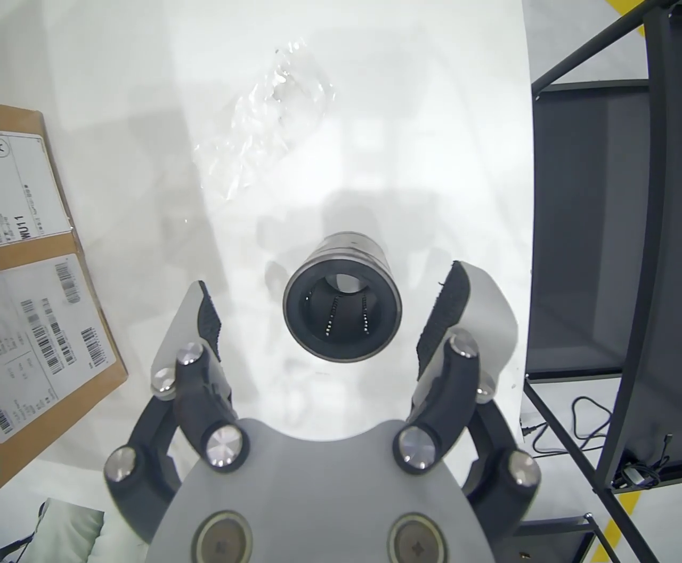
Looking at this photo, what's the depth of point [138, 230]? Reply in plain English.
=> 7.3 inches, roughly.
Work out how far point [399, 115] is from the camera's viewpoint. Reply in plain English.
=> Maybe 5.6 inches.
How much farther away does point [595, 217] sit than point [452, 412]? Reply in plain English.
=> 20.0 inches farther.
